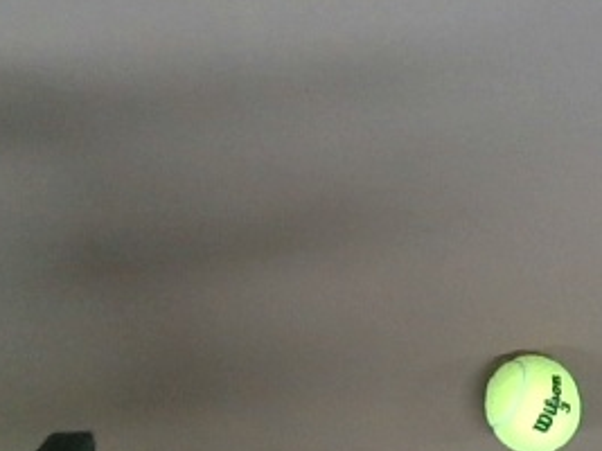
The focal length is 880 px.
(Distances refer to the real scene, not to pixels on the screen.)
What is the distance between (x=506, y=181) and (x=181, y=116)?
0.769 feet

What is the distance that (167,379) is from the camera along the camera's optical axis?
702mm

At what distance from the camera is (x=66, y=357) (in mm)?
708

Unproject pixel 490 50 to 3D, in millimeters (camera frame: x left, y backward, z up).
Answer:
(-129, -578, 119)

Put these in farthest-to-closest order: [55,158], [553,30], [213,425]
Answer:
[213,425] > [55,158] > [553,30]

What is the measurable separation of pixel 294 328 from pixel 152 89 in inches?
8.05

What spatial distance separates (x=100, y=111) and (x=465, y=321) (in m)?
0.304

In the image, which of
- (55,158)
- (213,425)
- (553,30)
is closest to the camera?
(553,30)

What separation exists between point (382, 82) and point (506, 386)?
0.232m

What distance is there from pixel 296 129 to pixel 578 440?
0.321 metres

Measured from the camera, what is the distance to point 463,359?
0.660 metres

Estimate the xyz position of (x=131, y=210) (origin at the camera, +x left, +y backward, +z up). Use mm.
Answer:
(121, -658, 12)

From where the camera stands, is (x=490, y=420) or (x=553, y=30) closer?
(x=553, y=30)

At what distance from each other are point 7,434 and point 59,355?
0.276ft

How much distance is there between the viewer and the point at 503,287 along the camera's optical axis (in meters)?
0.635

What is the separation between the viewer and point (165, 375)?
2.298ft

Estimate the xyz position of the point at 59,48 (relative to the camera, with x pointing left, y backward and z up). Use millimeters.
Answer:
(167, -625, 125)

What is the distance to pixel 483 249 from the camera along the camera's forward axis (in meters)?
0.628

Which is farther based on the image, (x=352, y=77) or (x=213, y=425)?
(x=213, y=425)

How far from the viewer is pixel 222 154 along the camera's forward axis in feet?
2.077

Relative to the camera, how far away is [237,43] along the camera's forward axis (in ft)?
1.981

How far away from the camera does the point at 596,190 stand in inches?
23.60

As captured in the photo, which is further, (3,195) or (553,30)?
(3,195)
